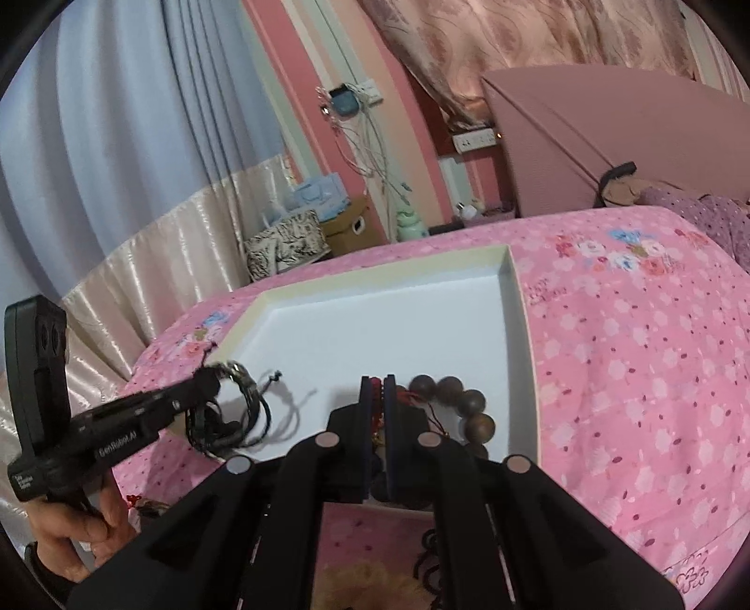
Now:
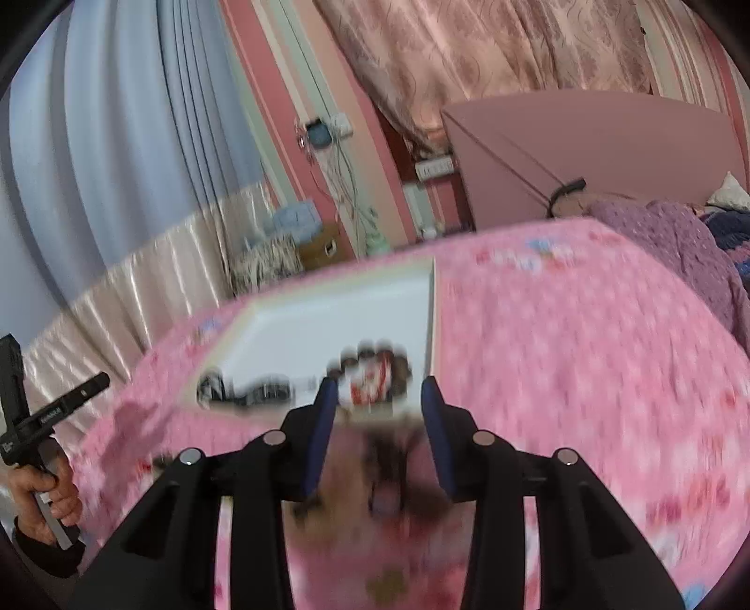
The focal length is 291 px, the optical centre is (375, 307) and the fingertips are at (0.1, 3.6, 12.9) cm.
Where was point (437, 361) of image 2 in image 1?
[532, 402]
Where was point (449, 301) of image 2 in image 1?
[533, 307]
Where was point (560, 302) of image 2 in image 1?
[671, 320]
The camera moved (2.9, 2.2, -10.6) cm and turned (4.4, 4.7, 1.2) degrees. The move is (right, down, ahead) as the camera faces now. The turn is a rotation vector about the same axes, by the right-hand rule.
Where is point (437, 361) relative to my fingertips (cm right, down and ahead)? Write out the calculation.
Same point in image 1: (532, 402)
Lens distortion: too large to triangulate
Depth by eye ≈ 26.2 cm
Right of the camera ≈ 5.8 cm
Down from the camera ≈ 4.9 cm
Offset = (right, down, depth) - fingertips = (5.8, 4.9, 26.2) - (0.1, 3.6, 12.9) = (5.7, 1.3, 13.3) cm
Would closing now pinch that exact spot? no
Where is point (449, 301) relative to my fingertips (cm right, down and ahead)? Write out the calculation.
Same point in image 1: (533, 307)
Lens distortion: too large to triangulate
Depth by eye ≈ 33.6 cm
Right of the camera ≈ 8.7 cm
Down from the camera ≈ -0.7 cm
Offset = (right, down, depth) - fingertips = (8.7, -0.7, 33.6) - (0.1, 3.6, 12.9) = (8.6, -4.3, 20.7) cm
Would closing now pinch that exact spot? no
